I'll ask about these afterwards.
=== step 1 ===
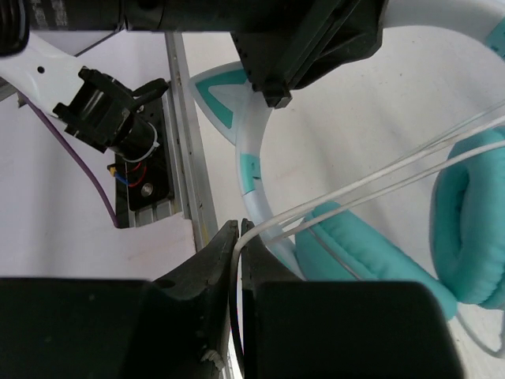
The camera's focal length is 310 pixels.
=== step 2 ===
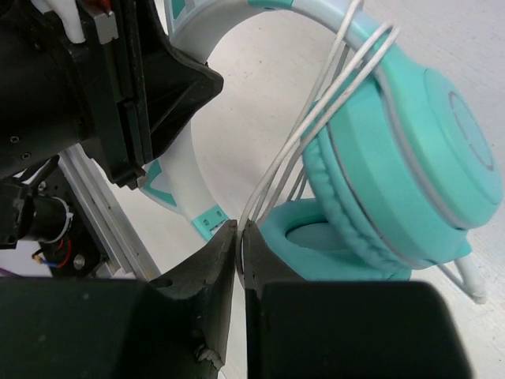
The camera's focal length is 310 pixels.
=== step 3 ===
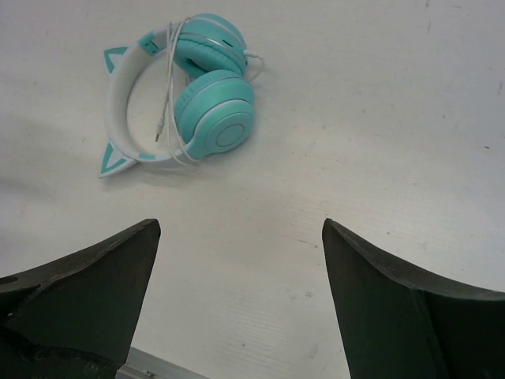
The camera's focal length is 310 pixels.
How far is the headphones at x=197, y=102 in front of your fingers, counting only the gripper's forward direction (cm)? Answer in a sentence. In the gripper's forward direction, the gap from the tips to the headphones at x=197, y=102 measures 16.8 cm.
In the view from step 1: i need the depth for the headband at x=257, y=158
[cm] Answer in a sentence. The camera's distance to the headband at x=257, y=158 comes out to 18.1 cm.
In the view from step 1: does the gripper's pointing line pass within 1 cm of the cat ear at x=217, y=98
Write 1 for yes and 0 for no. 0
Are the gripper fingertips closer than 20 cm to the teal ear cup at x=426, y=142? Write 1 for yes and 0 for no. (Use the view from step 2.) 1
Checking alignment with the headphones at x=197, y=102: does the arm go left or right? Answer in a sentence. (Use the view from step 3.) The headphones at x=197, y=102 lie to the gripper's left.
